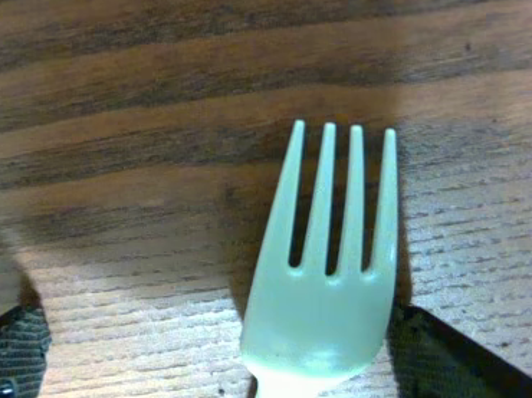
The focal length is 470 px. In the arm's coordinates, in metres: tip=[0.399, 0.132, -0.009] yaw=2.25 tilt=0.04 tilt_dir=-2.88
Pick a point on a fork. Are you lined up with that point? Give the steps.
Fork: pixel (317, 313)
Where the gripper would land: (209, 324)
Offset right in the picture ≈ 0.018 m
Offset up in the picture ≈ 0.013 m
Picture right, in the arm's axes = (cos(yaw), sin(yaw)) = (cos(2.25), sin(2.25)) = (-0.628, 0.778)
Picture up, in the arm's axes = (-sin(yaw), cos(yaw)) = (-0.778, -0.628)
Move = offset right × picture right + offset up × picture up = 0.018 × (-0.628, 0.778) + 0.013 × (-0.778, -0.628) = (-0.021, 0.006) m
New position = tip + move = (0.399, 0.132) + (-0.021, 0.006) = (0.378, 0.138) m
Distance to move = √((-0.021)² + 0.006²) = 0.022 m
Lined up (within 0.02 m)? 0.022 ≥ 0.02, so no
